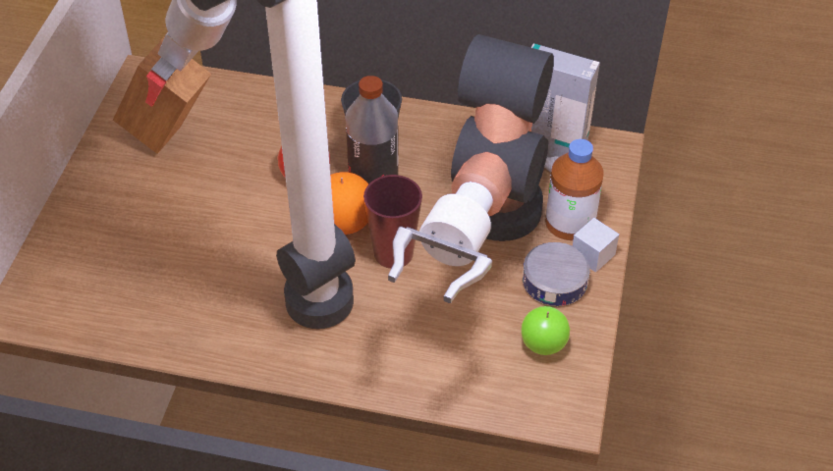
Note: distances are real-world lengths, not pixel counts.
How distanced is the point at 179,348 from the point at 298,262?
0.654 ft

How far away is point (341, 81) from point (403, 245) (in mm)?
936

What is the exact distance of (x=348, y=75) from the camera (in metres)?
2.28

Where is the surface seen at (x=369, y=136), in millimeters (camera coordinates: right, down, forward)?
(-60, -128, 1632)

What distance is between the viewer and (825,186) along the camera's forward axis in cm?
279.5

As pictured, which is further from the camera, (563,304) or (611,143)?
(611,143)

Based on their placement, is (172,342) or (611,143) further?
(611,143)

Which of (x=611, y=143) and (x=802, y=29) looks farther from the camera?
(x=802, y=29)

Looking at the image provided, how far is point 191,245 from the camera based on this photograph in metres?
1.68

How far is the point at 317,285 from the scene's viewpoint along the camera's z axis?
1.52m

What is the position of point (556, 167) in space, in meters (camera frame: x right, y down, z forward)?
(0.181, -0.088, 1.626)

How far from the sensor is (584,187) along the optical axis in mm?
1610

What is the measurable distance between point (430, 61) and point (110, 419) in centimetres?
109.6

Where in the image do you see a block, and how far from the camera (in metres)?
[166, 104], 1.656 metres

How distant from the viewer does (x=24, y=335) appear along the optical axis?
5.181 ft

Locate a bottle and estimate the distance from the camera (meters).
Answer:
(574, 190), 1.612 meters

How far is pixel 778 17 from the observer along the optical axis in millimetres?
3176

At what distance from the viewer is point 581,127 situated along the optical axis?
1711 millimetres

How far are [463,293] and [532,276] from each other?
0.09m
